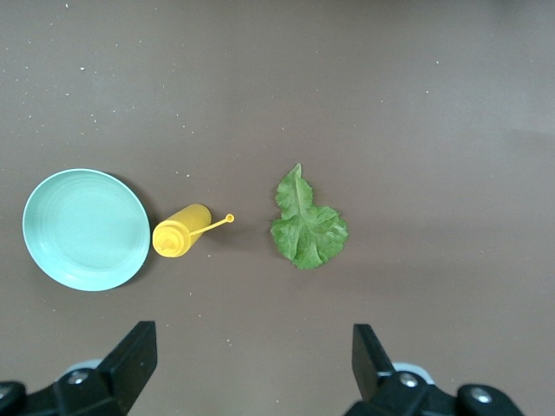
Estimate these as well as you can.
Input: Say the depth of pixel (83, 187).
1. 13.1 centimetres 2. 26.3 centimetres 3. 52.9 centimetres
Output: 3
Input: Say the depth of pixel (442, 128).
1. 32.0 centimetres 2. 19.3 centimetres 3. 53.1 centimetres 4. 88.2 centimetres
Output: 3
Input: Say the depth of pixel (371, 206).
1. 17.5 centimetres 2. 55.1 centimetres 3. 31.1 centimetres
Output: 2
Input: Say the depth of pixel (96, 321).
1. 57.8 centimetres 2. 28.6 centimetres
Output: 1
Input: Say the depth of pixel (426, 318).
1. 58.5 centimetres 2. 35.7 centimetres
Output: 1
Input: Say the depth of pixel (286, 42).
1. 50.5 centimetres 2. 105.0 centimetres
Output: 1
